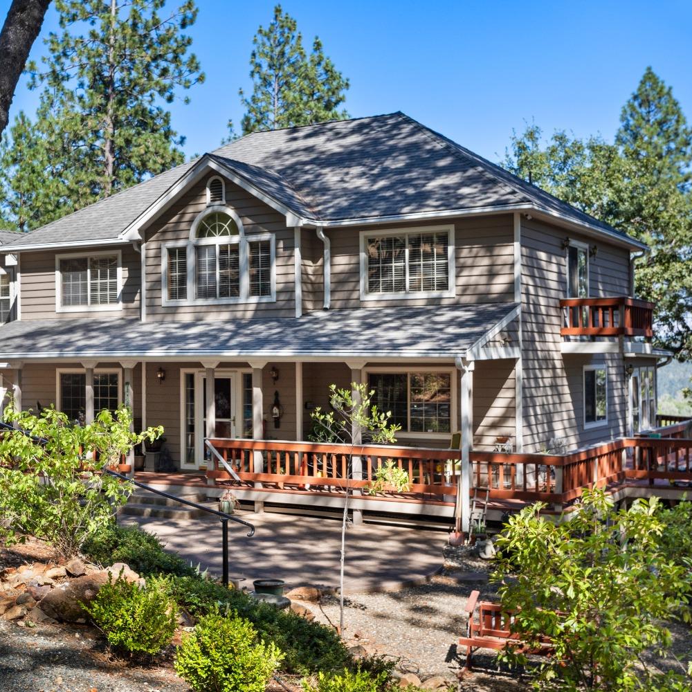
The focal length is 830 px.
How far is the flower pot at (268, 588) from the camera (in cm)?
839.1
